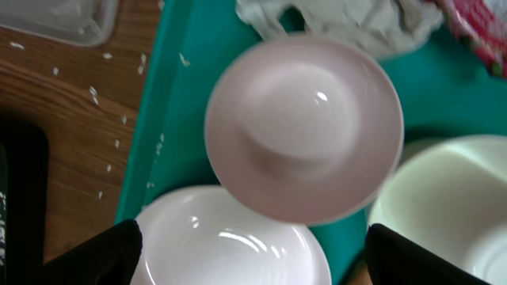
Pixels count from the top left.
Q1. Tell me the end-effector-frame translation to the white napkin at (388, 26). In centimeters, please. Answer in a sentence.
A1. Using the gripper's own axes, the move from the fingertips to the white napkin at (388, 26) is 7.9 centimetres to the right, 6.8 centimetres up and 9.4 centimetres forward.

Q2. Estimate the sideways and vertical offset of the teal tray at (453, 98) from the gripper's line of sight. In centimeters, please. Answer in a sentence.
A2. Move 14.7 centimetres to the right and 1.9 centimetres up to align with the teal tray.

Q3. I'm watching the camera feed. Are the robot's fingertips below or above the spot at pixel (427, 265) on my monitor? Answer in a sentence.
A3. In the camera image, the robot's fingertips are above the spot at pixel (427, 265).

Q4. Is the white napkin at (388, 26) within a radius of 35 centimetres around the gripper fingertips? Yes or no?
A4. Yes

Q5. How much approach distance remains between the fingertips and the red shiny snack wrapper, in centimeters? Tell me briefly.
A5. Around 9.2 centimetres to go.

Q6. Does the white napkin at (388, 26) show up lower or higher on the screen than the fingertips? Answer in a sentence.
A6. In the 2D image, the white napkin at (388, 26) appears higher than the fingertips.

